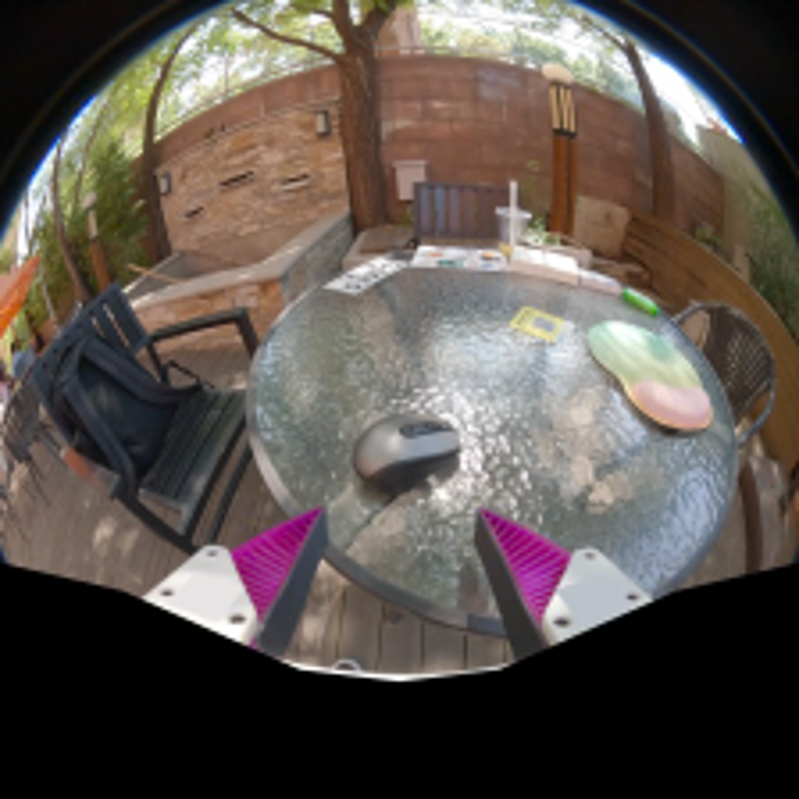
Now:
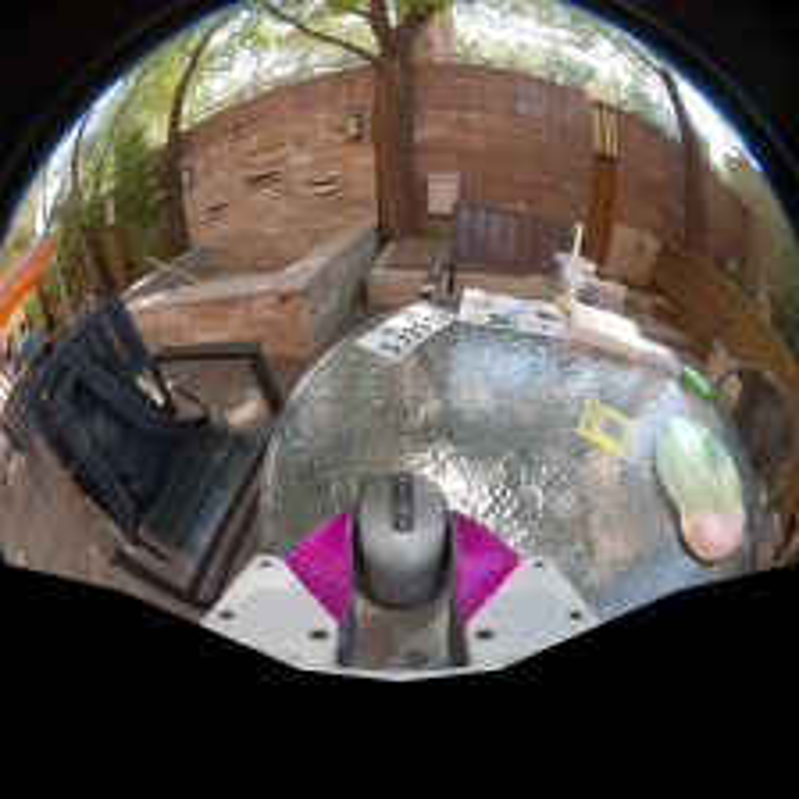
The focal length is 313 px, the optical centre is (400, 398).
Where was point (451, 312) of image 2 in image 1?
[405, 261]
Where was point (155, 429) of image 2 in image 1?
[153, 397]
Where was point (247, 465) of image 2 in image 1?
[238, 417]
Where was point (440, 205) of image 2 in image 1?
[409, 191]
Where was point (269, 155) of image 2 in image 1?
[242, 156]
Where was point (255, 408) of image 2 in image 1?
hidden
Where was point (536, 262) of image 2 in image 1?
[494, 228]
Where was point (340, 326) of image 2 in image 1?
hidden
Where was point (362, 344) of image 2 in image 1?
[328, 287]
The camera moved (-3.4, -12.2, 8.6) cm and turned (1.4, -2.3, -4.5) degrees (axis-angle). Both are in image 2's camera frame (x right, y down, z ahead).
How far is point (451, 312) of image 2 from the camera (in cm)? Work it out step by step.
Same point in image 1: (405, 261)
Lens distortion: too large to triangulate
Depth by eye ≈ 55.9 cm
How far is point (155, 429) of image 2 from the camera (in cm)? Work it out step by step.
Same point in image 1: (153, 397)
Lens distortion: too large to triangulate
Depth by eye ≈ 62.9 cm
